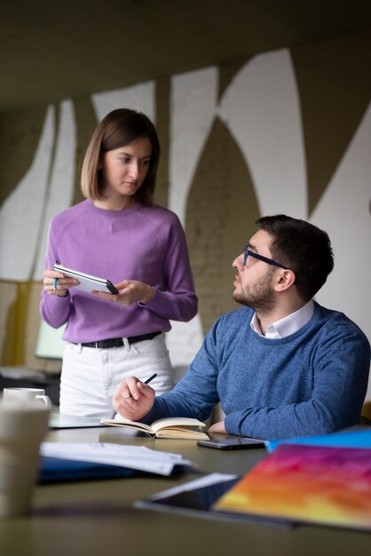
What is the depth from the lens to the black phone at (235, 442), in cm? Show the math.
Edges: (196, 443), (264, 443)
Real span across the line of sight ≈ 12.9 cm
Apparent span = 264 - 196 = 68 px
Focal length ≈ 730 px
Depth = focal length * real span / apparent span = 730 * 12.9 / 68 = 138.5 cm
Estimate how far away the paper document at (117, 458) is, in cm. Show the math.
Edges: (43, 442), (191, 466)
Real span across the line of sight ≈ 21.5 cm
Apparent span = sqrt((191 - 43)^2 + (466 - 442)^2) = 150 px
Depth = focal length * real span / apparent span = 730 * 21.5 / 150 = 104.6 cm
